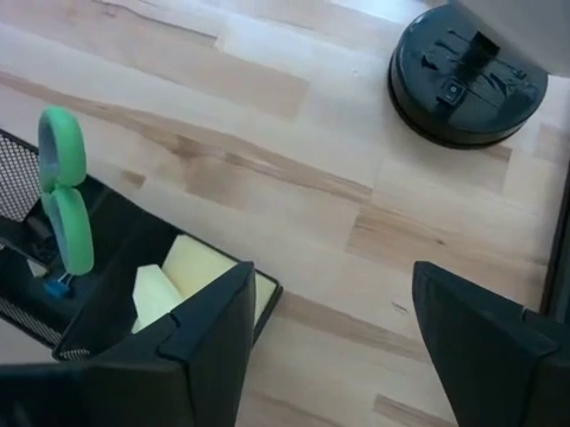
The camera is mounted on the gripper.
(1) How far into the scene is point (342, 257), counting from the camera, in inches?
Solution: 12 inches
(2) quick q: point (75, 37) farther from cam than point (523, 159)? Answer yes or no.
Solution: yes
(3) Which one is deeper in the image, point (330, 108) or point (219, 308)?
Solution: point (330, 108)
